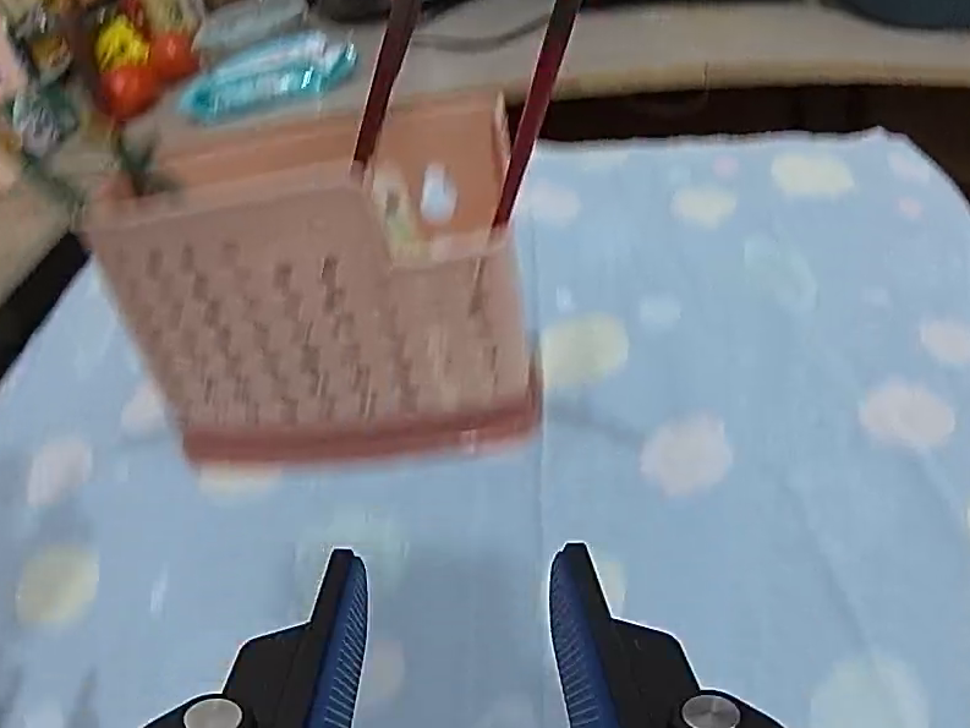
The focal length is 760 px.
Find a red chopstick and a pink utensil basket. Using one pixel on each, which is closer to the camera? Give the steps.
Red chopstick: at (529, 118), depth ≈ 24.9 cm
Pink utensil basket: at (291, 333), depth ≈ 32.1 cm
Depths: 24.9 < 32.1
Closer: red chopstick
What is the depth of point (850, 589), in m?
0.259
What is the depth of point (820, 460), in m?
0.307
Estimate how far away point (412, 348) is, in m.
0.327
